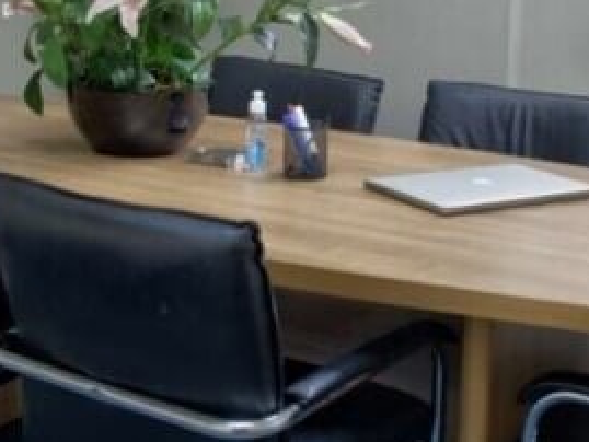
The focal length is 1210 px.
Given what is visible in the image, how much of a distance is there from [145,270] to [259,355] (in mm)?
183

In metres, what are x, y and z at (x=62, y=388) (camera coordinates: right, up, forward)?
(-0.34, -0.24, 1.83)

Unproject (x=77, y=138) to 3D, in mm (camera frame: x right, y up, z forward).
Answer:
(-482, 186, 2739)

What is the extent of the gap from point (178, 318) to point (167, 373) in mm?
102

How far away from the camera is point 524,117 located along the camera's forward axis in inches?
111

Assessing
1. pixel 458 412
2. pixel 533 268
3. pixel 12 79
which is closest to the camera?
pixel 533 268

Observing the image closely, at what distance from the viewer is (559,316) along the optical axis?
5.38 feet

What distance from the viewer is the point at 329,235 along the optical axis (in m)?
1.95

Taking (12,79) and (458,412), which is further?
(12,79)

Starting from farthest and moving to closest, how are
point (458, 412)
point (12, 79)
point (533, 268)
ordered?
point (12, 79), point (458, 412), point (533, 268)

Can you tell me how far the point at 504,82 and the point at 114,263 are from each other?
2.59 metres

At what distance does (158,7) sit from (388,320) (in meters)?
0.77

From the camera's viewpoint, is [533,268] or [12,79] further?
[12,79]

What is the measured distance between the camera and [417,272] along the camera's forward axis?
5.77 ft

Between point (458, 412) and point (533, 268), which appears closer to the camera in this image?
point (533, 268)

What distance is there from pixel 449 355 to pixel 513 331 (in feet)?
0.82

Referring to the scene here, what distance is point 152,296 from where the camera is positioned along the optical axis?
1.60 m

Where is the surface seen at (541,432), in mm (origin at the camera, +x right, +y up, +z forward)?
(396, -336, 1943)

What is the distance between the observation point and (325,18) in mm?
2360

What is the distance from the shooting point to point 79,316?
1707 mm

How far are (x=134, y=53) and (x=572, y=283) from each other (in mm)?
1107

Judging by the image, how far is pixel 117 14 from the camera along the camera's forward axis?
2392 mm

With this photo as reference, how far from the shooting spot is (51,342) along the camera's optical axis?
1.79 m
